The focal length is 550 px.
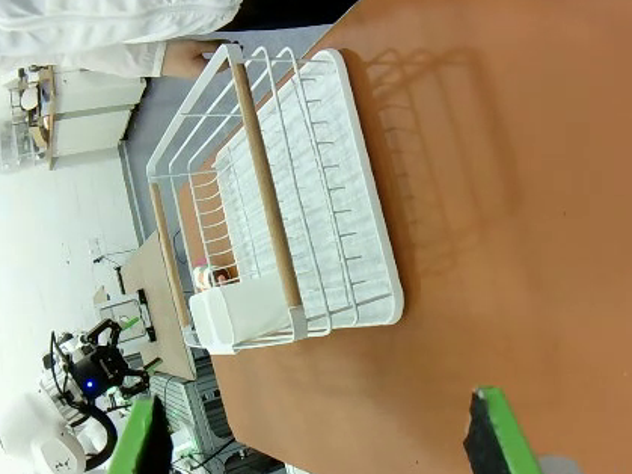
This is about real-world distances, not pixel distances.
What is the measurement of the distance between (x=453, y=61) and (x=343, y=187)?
227 mm

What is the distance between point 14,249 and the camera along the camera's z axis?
3.51 m

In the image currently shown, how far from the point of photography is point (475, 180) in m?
0.47

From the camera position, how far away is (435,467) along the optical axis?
0.57 metres

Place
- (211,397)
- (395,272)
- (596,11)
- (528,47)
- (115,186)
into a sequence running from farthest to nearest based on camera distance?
1. (115,186)
2. (211,397)
3. (395,272)
4. (528,47)
5. (596,11)

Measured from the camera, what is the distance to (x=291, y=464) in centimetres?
95.1

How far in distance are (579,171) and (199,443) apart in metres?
1.93

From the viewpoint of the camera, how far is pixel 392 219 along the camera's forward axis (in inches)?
23.37

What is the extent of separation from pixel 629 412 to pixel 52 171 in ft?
13.79

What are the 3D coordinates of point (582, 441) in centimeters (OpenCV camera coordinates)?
(22.1, 16.6, 39.1)

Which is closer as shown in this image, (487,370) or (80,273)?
(487,370)

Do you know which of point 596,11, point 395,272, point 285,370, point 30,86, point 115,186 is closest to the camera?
point 596,11

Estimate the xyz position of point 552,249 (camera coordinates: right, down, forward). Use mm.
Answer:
(188, 8, 408)

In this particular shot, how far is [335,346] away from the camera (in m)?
0.75

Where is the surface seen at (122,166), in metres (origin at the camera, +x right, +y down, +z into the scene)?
(-1.544, -0.577, 4.179)

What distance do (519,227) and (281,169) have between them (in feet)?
1.44

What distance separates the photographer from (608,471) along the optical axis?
1.205 ft

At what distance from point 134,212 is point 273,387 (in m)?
3.43

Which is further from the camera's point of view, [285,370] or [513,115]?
[285,370]

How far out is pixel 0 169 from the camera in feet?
11.85

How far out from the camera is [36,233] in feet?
11.94

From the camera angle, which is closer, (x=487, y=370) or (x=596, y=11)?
(x=596, y=11)

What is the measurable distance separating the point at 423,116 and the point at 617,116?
21.9 centimetres
